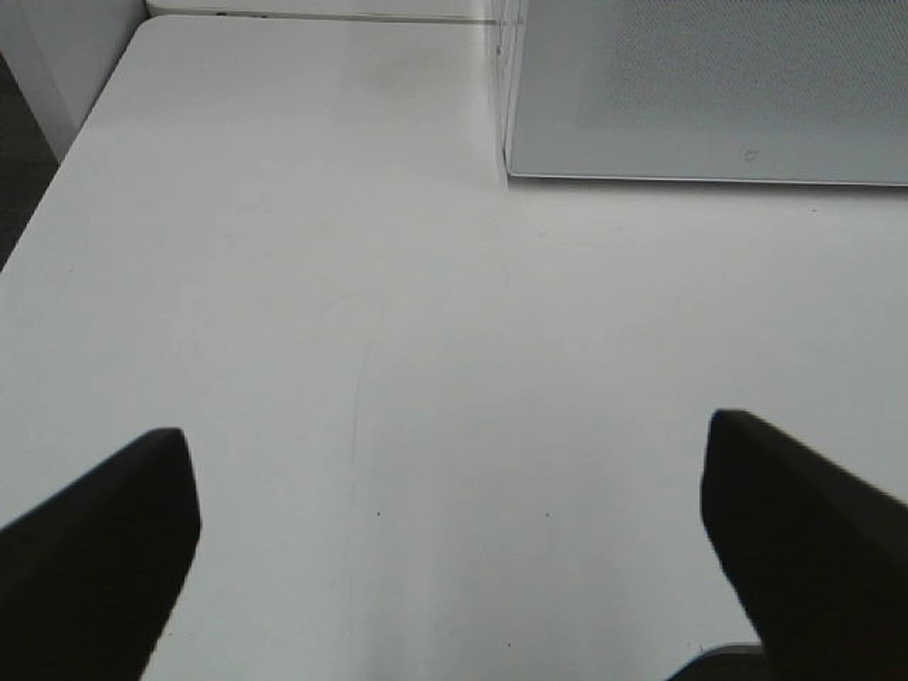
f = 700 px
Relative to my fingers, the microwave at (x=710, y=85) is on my right.
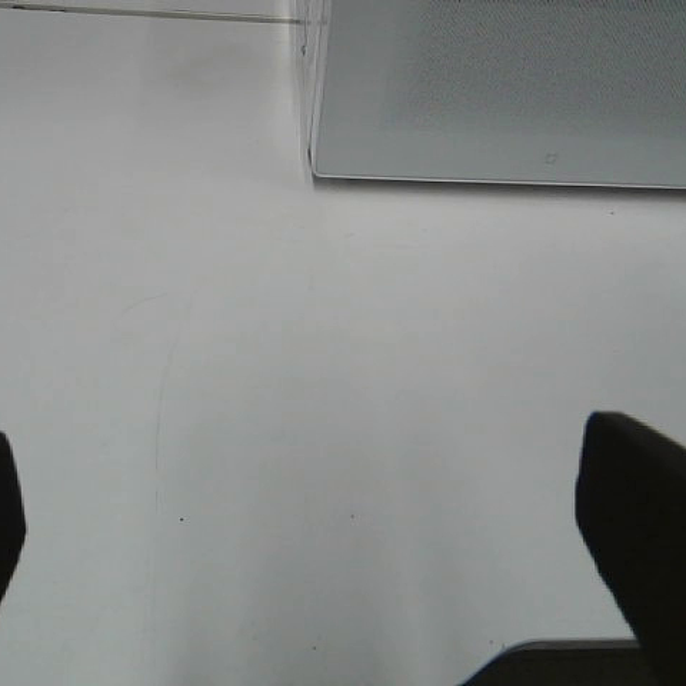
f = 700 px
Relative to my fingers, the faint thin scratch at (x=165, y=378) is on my left.
